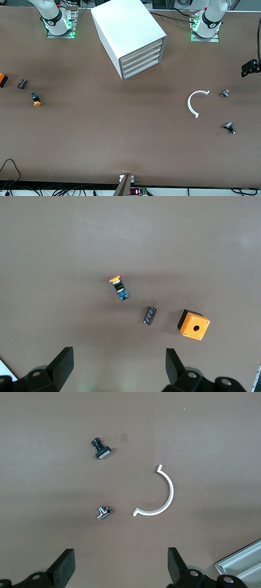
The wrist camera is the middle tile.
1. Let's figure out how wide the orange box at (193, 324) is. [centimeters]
9.2
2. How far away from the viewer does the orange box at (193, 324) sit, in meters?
0.528
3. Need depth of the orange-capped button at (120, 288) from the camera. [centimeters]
51.6
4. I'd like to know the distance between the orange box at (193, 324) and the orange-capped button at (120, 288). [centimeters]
27.4
